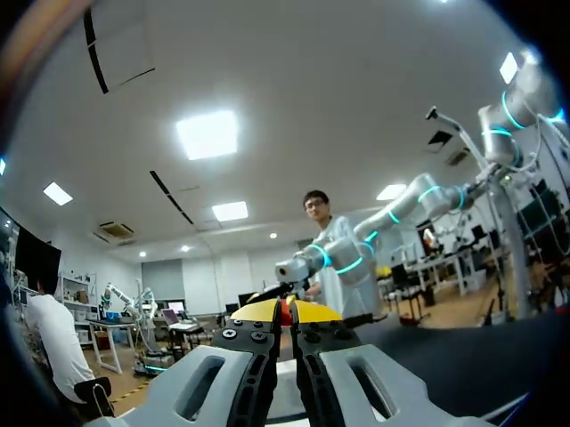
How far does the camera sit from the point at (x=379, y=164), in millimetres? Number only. 2982
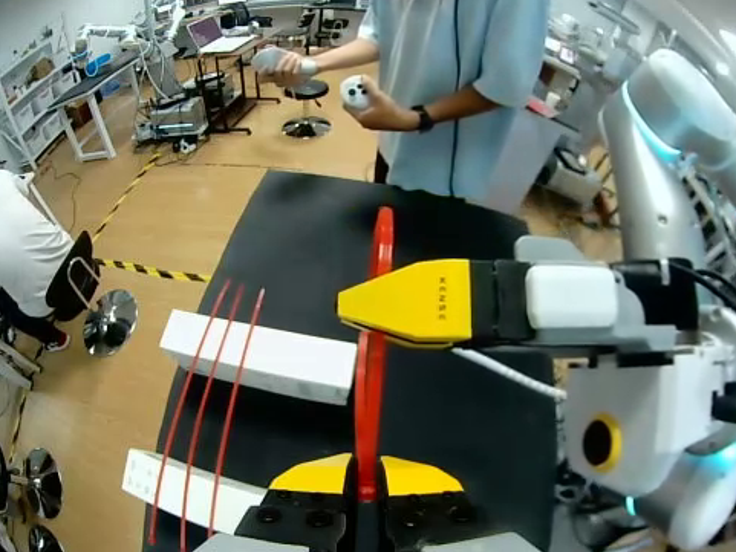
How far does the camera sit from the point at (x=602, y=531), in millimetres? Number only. 657
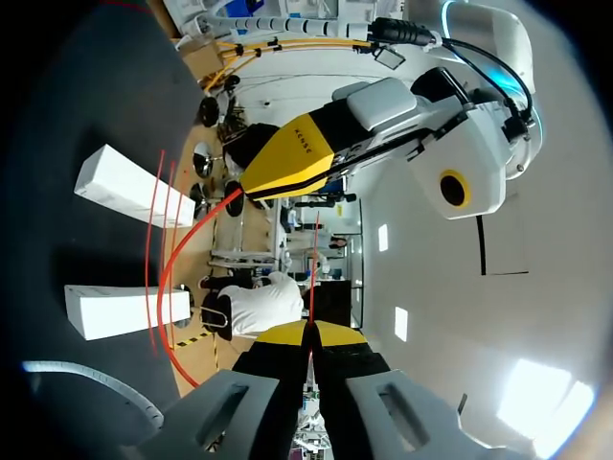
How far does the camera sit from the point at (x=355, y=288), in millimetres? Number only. 5974
